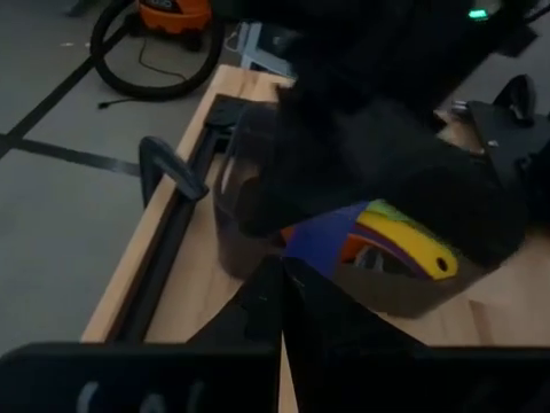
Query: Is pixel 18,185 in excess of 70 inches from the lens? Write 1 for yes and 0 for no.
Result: 0
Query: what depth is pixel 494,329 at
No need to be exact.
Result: Roughly 0.31 metres.
